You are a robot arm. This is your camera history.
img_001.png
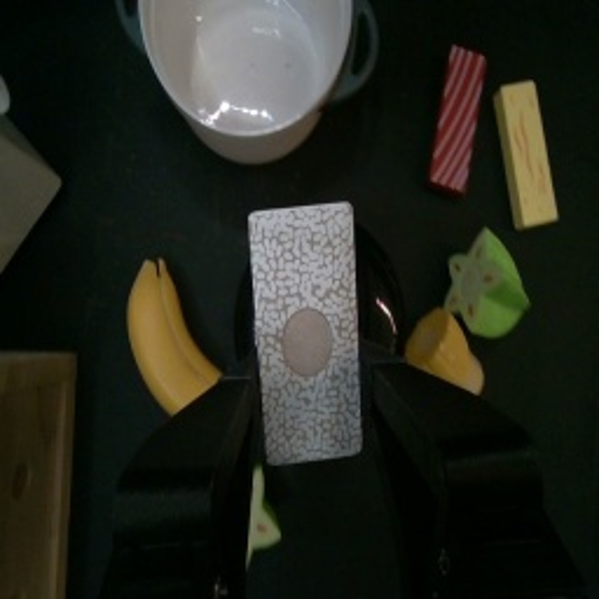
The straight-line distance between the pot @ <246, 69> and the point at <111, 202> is 12.3 cm.
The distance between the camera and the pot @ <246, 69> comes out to 26.7 cm.
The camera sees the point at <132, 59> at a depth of 27.0 cm.
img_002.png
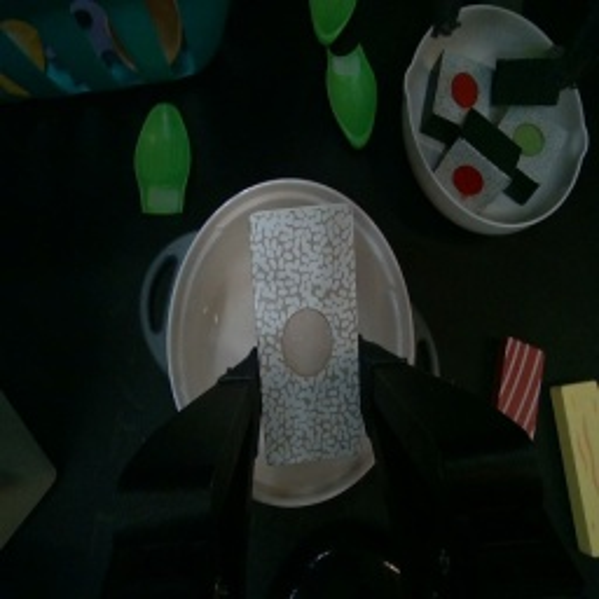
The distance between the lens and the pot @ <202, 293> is 20.6 cm.
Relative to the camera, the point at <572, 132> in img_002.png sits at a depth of 26.5 cm.
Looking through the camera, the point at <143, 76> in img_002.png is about 24.6 cm away.
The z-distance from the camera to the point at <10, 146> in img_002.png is 25.0 cm.
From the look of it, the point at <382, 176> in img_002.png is 26.9 cm from the camera.
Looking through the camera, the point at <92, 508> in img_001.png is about 25.3 cm away.
